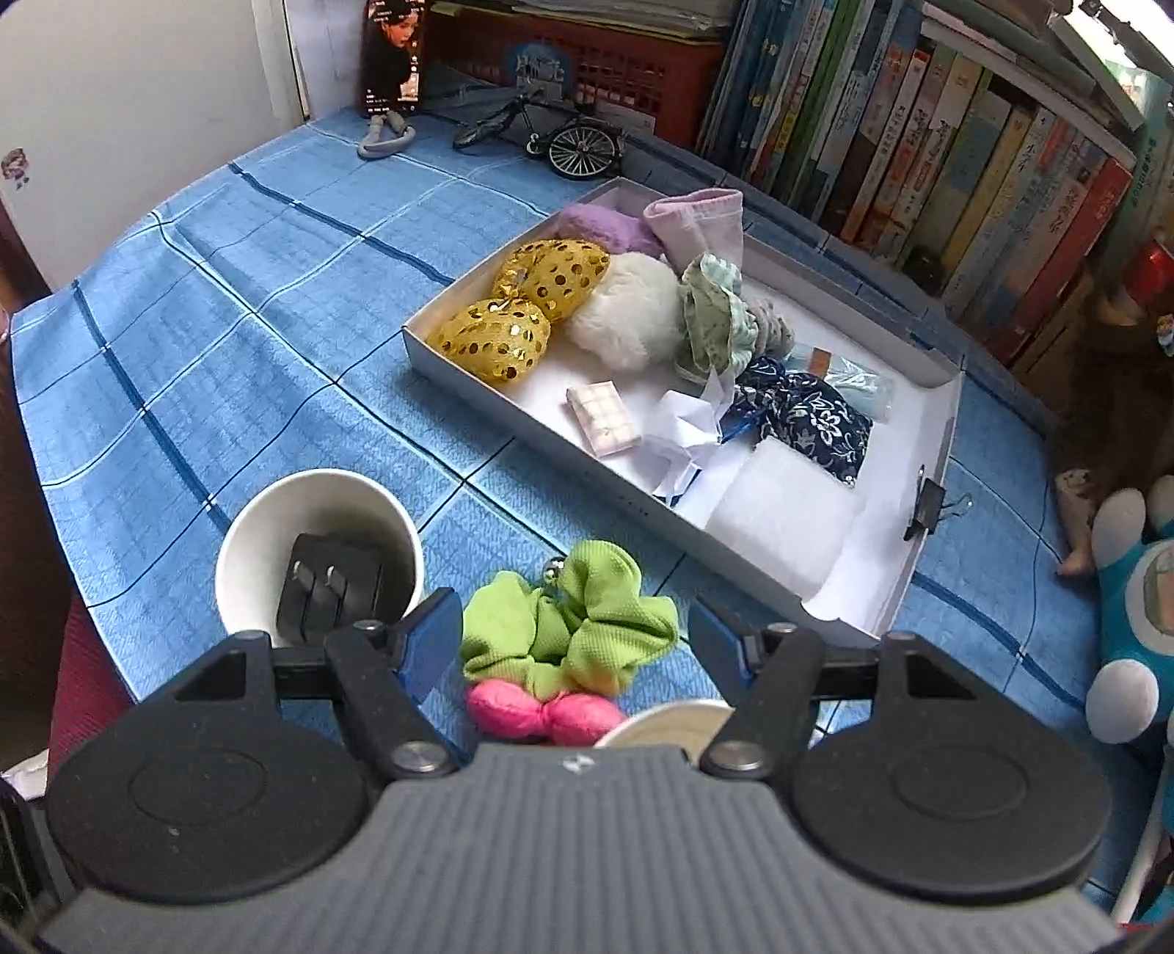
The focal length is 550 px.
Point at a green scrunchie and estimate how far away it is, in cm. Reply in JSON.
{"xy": [588, 637], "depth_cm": 20.0}
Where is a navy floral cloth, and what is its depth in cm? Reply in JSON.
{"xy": [797, 409], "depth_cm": 28.3}
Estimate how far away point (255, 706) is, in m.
0.062
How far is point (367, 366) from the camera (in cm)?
31.4
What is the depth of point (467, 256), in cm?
37.0
